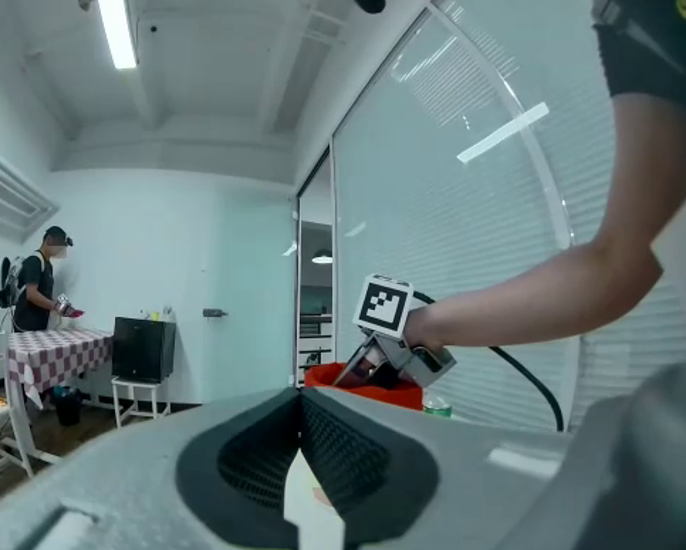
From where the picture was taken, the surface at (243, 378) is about 178.6 cm away.
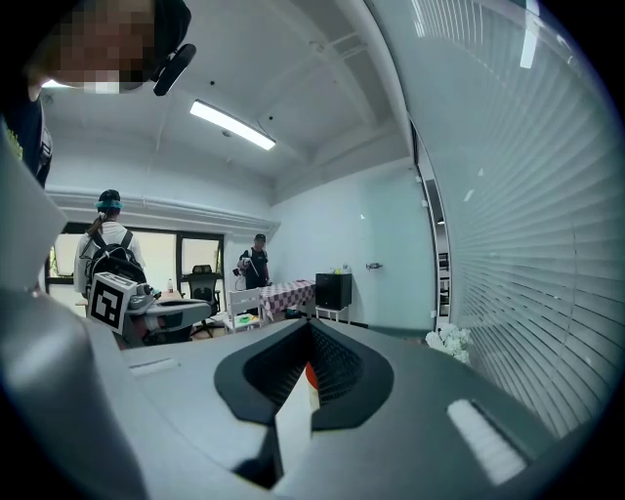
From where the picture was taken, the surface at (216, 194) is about 257.6 cm away.
